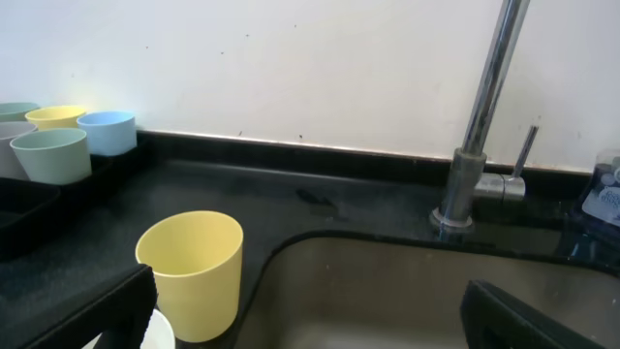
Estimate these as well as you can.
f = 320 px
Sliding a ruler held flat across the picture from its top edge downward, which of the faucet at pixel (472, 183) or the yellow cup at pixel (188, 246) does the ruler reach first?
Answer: The faucet
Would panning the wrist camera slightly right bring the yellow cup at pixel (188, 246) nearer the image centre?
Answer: No
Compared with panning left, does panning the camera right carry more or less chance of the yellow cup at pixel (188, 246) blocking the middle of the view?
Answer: Less
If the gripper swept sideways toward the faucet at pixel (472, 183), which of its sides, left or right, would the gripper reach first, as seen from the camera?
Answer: Left
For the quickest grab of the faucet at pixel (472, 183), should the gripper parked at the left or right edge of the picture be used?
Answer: Right
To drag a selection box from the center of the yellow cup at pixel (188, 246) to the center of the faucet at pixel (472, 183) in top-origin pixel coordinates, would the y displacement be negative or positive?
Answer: Negative
